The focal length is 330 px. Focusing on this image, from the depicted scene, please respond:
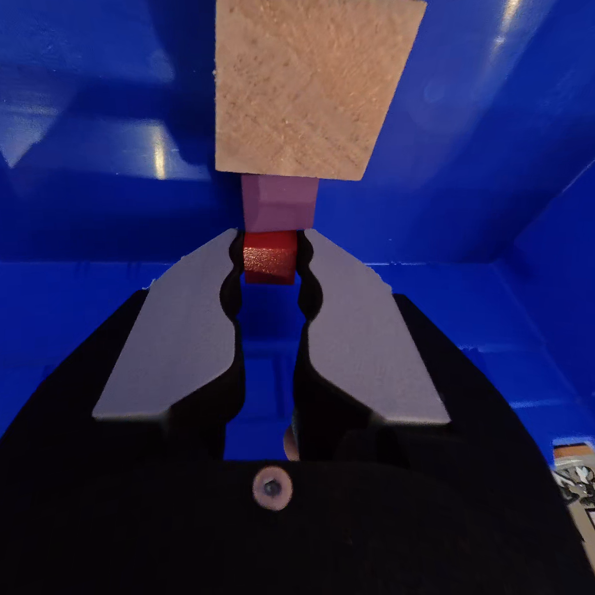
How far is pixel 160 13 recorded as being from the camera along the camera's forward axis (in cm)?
7.8

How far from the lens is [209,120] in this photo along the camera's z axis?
104 millimetres

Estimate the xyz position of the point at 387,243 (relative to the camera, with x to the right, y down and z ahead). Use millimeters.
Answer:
(45, -30, 175)

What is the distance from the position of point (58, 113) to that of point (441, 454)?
5.39 inches

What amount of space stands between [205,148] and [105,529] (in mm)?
109

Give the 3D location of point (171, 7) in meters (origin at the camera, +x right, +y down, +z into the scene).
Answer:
(-0.034, -0.078, 0.077)

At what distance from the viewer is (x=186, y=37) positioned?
83mm

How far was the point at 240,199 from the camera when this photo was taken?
0.136 meters

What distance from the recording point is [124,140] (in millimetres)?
105

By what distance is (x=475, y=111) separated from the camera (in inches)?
4.69

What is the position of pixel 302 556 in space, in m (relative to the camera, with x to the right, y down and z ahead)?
(0.000, 0.033, 0.047)

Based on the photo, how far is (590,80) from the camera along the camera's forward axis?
116mm

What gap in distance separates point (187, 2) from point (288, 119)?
0.157 ft

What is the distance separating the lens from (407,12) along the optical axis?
5.7 cm

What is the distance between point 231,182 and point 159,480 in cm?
10.6

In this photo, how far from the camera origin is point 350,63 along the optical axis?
0.062m

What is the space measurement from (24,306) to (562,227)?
24.9 cm

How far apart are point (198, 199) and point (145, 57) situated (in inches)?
2.14
